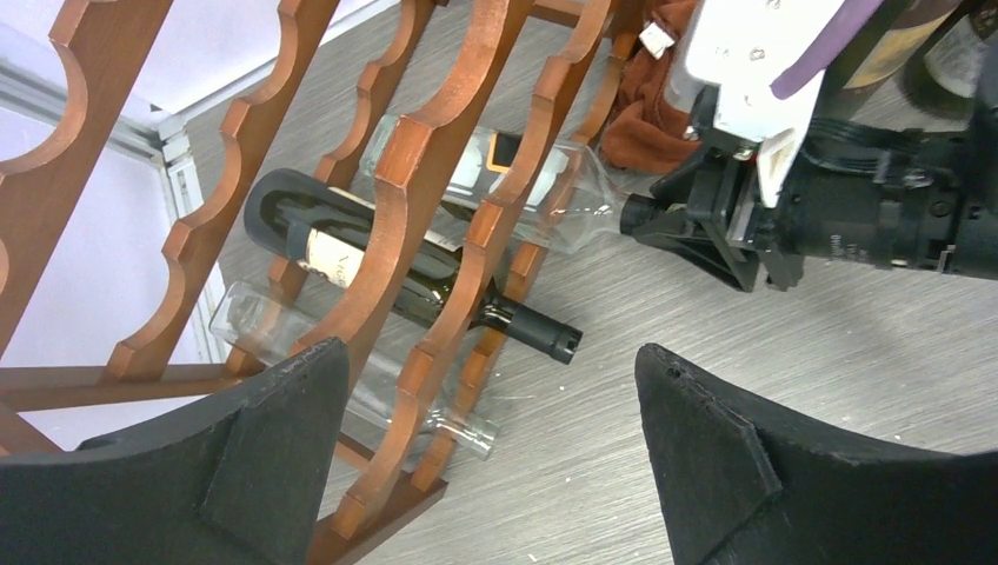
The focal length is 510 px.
Does a rightward nudge carry the wine rack at (42,177) away from the centre or toward the centre of the image?
toward the centre
To remove the part of the wine rack at (42,177) from the shot by discarding one half, right or left, which half goes?
left
With x increasing rightward, is the step dx from the image centre to the wine bottle at (889,53) positive?
yes
Shifting the gripper to the camera's left: is that moving closer to the wine bottle at (889,53)?
no
